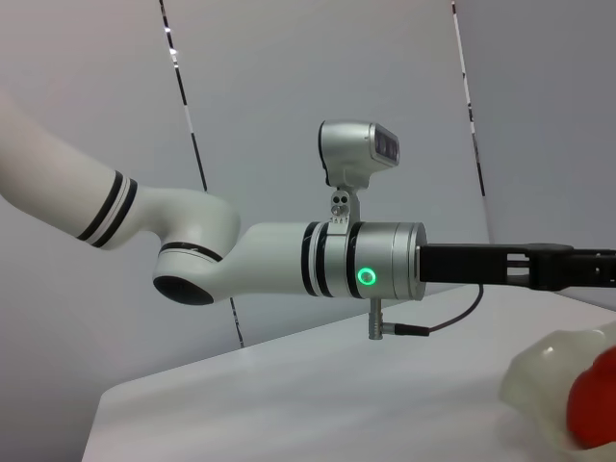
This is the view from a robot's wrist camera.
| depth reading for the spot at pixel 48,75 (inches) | 29.7 |
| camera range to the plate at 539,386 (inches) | 18.0 |
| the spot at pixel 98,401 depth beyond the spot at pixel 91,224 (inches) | 12.6 |
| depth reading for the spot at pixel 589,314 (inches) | 26.9 |
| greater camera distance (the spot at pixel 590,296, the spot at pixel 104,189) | spot at pixel 590,296 |
